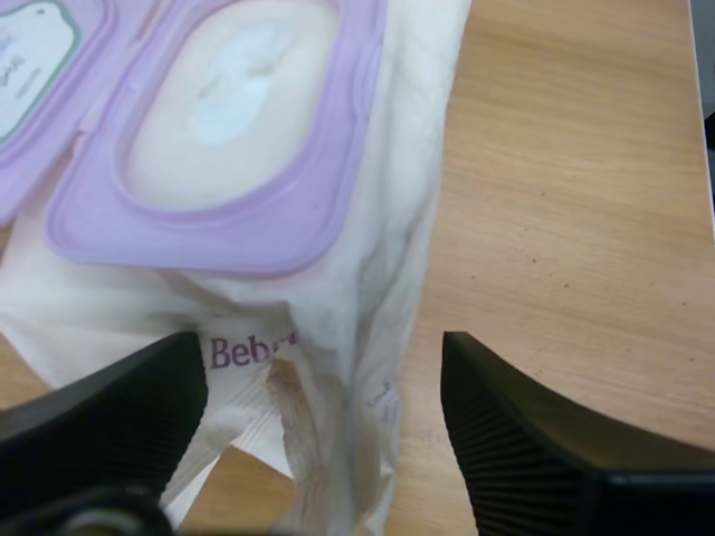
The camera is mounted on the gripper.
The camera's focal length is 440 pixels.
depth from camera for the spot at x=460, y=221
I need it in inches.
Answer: 7.5 inches.
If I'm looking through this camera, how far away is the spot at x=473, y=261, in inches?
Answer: 7.2 inches.
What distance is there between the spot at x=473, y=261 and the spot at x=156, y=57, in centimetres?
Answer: 13.3 centimetres.
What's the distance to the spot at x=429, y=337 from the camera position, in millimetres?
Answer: 169 millimetres.
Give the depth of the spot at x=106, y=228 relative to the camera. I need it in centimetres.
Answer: 9.1 centimetres.
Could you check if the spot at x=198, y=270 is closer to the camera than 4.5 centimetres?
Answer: No.
